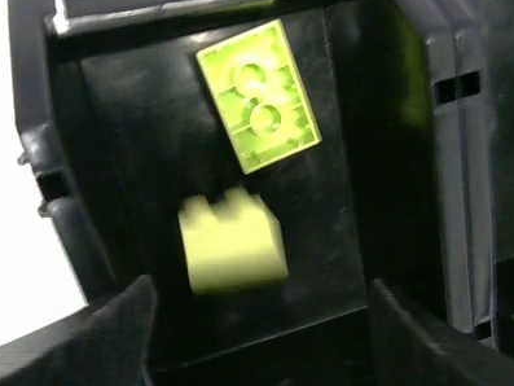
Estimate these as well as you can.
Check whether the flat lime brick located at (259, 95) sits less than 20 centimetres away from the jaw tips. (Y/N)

Y

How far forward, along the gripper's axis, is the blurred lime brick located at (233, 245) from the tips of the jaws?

Along the gripper's pointing direction, the blurred lime brick located at (233, 245) lies ahead of the fingertips by 2.0 centimetres.

